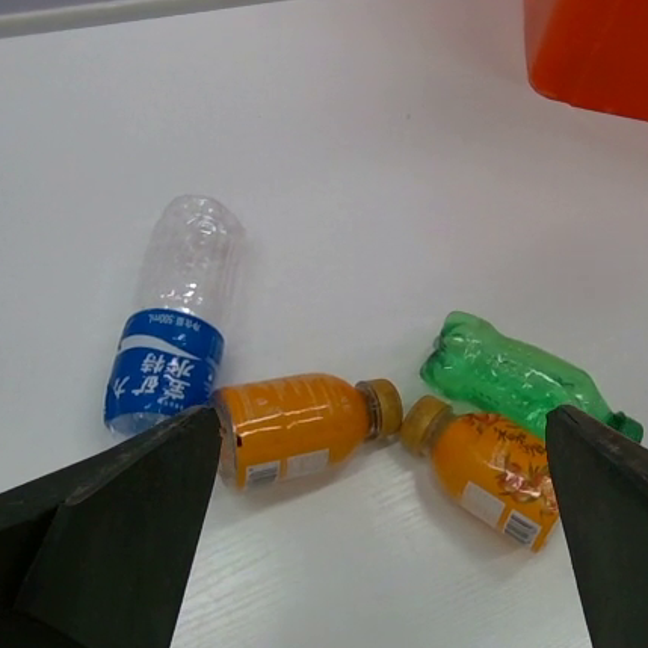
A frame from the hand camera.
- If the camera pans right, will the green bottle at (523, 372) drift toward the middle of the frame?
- Yes.
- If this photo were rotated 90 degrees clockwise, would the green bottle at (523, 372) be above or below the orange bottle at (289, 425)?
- Below.
